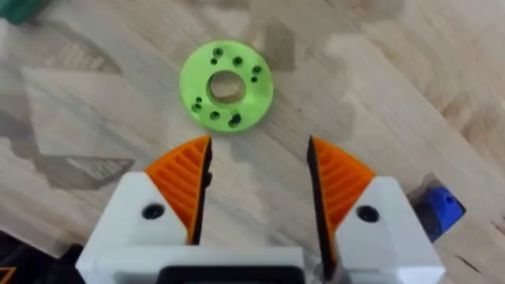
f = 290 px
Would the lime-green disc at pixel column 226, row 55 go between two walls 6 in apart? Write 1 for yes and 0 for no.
1
